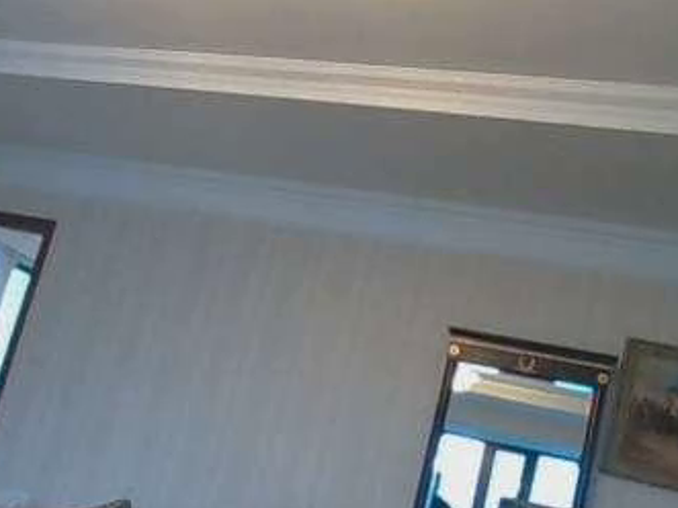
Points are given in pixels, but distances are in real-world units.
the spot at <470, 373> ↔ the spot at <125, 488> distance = 1.77 metres.
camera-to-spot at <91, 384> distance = 4.14 metres.
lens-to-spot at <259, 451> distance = 3.82 metres.
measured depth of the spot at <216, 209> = 4.32 metres.
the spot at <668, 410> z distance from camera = 3.48 metres.
